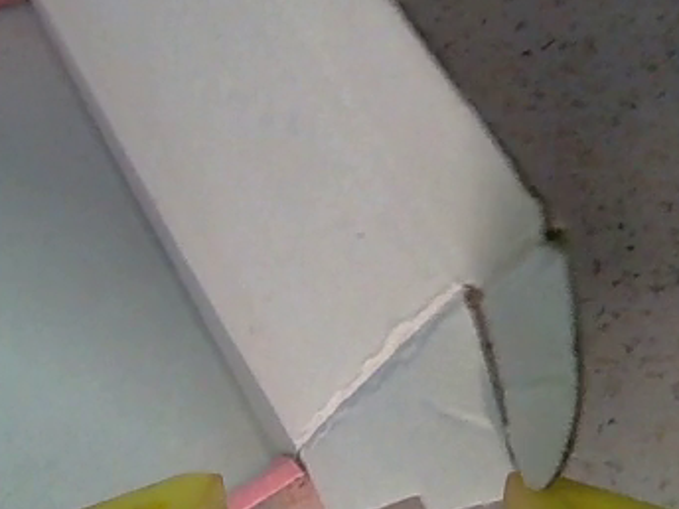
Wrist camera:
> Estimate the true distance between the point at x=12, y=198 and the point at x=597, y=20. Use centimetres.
Around 17.7 cm
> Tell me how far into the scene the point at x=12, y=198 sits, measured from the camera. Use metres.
Around 0.238 m
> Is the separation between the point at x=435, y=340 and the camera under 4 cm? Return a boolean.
False
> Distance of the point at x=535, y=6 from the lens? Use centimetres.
Around 20.4 cm
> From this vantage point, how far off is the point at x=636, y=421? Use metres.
Around 0.181 m
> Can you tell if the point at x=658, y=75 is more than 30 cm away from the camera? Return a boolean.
False
